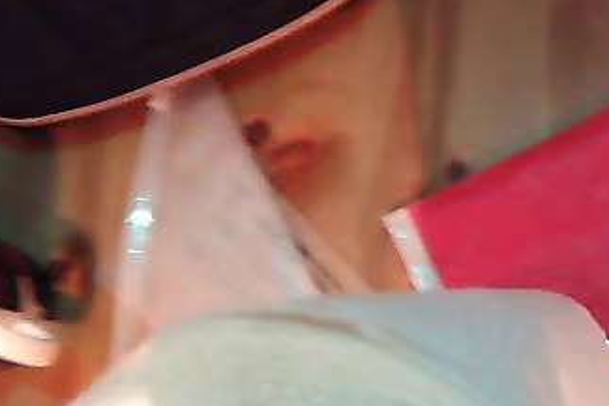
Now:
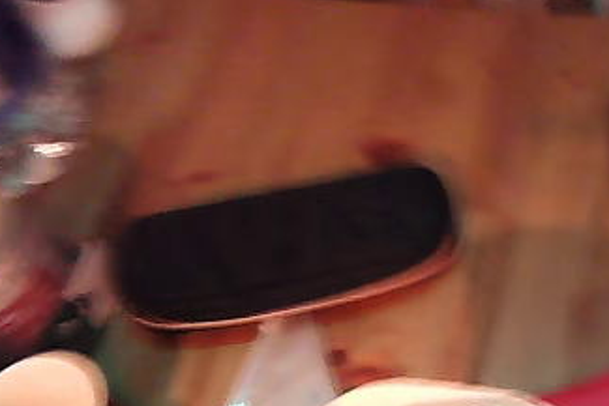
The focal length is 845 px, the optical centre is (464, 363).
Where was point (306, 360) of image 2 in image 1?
[217, 141]
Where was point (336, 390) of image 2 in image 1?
[264, 176]
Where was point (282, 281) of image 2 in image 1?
[158, 37]
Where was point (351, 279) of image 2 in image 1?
[250, 21]
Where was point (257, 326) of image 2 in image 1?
[145, 103]
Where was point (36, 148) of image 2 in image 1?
out of view
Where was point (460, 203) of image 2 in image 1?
out of view
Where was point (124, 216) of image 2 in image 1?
out of view
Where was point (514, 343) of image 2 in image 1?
[482, 80]
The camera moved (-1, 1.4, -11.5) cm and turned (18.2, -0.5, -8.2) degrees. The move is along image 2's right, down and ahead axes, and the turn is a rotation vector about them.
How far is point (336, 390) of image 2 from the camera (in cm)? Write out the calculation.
Match in image 1: (264, 176)
Lens distortion: small
Corrected for the turn = (264, 176) rotated by (-18.2, 0.5, 8.2) degrees = (285, 421)
Disparity in x = 285 − 336 = -51 px
Pixels from centre = 285 − 464 = -179 px
Depth = (focal length × move right − pixels from centre × move ahead) / disparity = (845 × (-1) − (-179) × (-11.5)) / (-51) = (-845 − 2058.5) / (-51) = -2903.5 / (-51) = 56.9 cm
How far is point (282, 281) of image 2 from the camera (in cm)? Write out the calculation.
Match in image 1: (158, 37)
Lens distortion: small
Corrected for the turn = (158, 37) rotated by (-18.2, 0.5, 8.2) degrees = (216, 284)
Disparity in x = 216 − 282 = -66 px
Pixels from centre = 216 − 464 = -248 px
Depth = (focal length × move right − pixels from centre × move ahead) / disparity = (845 × (-1) − (-248) × (-11.5)) / (-66) = (-845 − 2852) / (-66) = -3697 / (-66) = 56.0 cm
